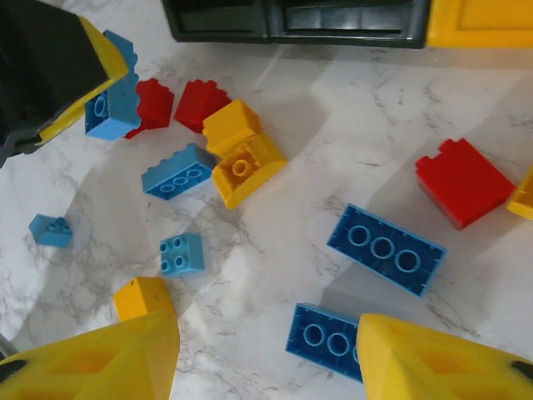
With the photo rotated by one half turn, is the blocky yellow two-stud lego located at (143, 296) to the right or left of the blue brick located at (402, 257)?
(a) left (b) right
b
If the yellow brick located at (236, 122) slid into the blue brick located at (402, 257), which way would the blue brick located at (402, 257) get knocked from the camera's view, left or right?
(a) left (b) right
b
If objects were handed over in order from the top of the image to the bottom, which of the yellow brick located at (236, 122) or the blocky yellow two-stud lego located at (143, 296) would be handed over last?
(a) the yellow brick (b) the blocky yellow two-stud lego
b
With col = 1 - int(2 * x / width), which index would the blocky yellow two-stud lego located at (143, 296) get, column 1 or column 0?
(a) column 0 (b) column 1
b
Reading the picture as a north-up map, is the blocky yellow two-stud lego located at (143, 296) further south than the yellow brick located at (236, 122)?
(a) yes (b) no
a
